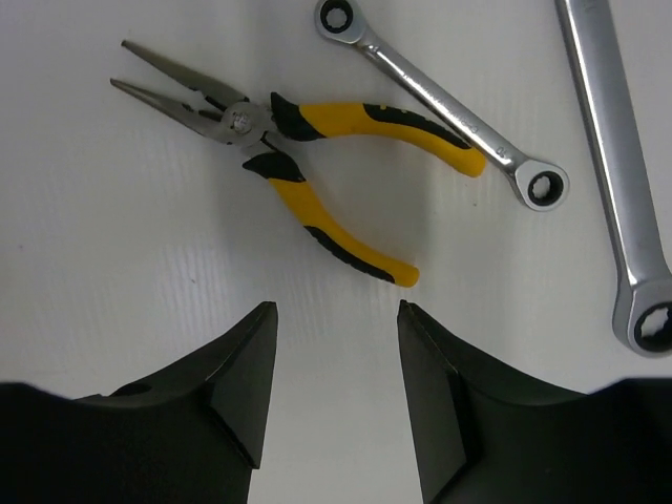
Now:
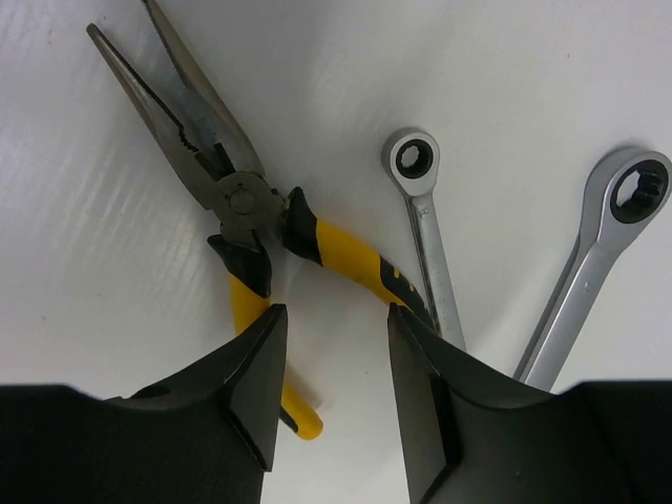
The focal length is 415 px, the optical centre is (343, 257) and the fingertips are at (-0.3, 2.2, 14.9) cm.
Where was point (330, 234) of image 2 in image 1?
[314, 111]
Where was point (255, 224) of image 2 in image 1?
[260, 134]
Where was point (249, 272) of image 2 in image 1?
[279, 168]
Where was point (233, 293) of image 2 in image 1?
[279, 191]
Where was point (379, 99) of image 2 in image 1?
out of view
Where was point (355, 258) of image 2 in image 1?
[344, 117]
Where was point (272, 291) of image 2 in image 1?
[304, 174]
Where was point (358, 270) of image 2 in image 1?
[351, 123]
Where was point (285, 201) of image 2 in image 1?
[267, 106]
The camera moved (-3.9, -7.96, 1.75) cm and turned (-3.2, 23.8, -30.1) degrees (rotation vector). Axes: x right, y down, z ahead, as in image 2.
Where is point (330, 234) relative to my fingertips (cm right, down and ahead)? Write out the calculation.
In image 1: (314, 111)
Lens distortion: small
Without the rotation = (314, 111) rotated by (3.2, -23.8, 30.1) degrees = (228, 31)
Disparity in y = 31 − 234 = -203 px
Pixels from centre = 31 − 257 = -226 px
Depth = (focal length × move down − pixels from centre × move ahead) ÷ disparity = (415 × (-7.96) − (-226) × 1.75) ÷ (-203) = (-3303.4 − (-395.5)) ÷ (-203) = -2907.9 ÷ (-203) = 14.3 cm
Right of the camera = (x − centre x) × depth ÷ focal length = (330 − 343) × 14.3 ÷ 415 = -0.4 cm
Down from the camera = (y − centre y) × depth ÷ focal length = (234 − 257) × 14.3 ÷ 415 = -0.8 cm
From the fingertips = (right, down, depth) − fingertips = (-0.4, -0.8, 14.3) − (-0.3, 2.2, 14.9) = (-0.1, -3.0, -0.6) cm
Between the fingers? no
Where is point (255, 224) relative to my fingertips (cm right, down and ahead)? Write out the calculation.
In image 1: (260, 134)
Lens distortion: small
Without the rotation = (260, 134) rotated by (3.2, -23.8, 30.1) degrees = (158, 9)
Disparity in y = 9 − 224 = -215 px
Pixels from centre = 9 − 257 = -248 px
Depth = (focal length × move down − pixels from centre × move ahead) ÷ disparity = (415 × (-7.96) − (-248) × 1.75) ÷ (-215) = (-3303.4 − (-434)) ÷ (-215) = -2869.4 ÷ (-215) = 13.3 cm
Right of the camera = (x − centre x) × depth ÷ focal length = (255 − 343) × 13.3 ÷ 415 = -2.8 cm
Down from the camera = (y − centre y) × depth ÷ focal length = (224 − 257) × 13.3 ÷ 415 = -1.1 cm
From the fingertips = (right, down, depth) − fingertips = (-2.8, -1.1, 13.3) − (-0.3, 2.2, 14.9) = (-2.5, -3.3, -1.6) cm
Between the fingers? no
